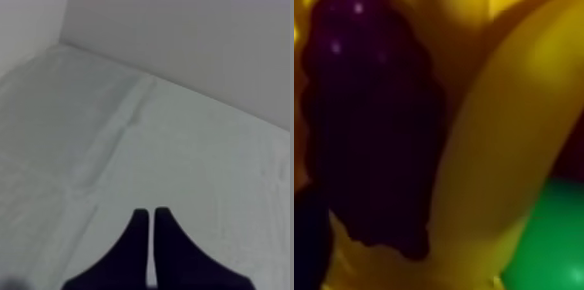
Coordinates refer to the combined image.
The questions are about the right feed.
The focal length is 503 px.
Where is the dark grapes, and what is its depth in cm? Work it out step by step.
Position in the image: (370, 123)
Endpoints: (302, 103), (445, 106)
Apparent size = sqrt((445 - 302)^2 + (106 - 103)^2) = 143 px
Physical size: about 5.1 cm
Distance = focal length * physical size / apparent size = 503 * 5.1 / 143 = 17.9 cm
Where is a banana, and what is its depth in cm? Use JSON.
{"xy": [511, 148], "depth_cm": 17.0}
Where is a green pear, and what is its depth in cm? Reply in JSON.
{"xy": [562, 257], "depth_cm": 18.6}
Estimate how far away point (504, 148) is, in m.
0.170
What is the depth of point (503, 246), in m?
0.180
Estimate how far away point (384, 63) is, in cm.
16.3
